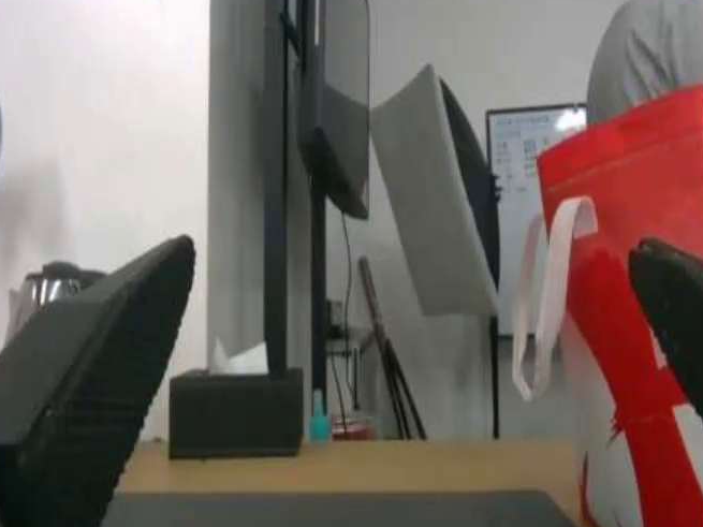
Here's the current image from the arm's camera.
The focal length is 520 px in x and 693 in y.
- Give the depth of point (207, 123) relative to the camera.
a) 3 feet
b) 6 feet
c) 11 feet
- a
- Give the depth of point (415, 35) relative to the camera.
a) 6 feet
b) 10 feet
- b
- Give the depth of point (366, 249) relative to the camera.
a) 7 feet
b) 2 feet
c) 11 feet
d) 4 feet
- c
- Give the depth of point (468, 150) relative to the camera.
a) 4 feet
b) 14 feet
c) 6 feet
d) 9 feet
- c
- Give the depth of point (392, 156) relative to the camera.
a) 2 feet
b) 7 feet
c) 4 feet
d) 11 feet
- b
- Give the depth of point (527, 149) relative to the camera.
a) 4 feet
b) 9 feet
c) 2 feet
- b
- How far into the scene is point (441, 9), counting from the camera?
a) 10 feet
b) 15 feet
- a
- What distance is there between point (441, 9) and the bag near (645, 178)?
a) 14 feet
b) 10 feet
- b
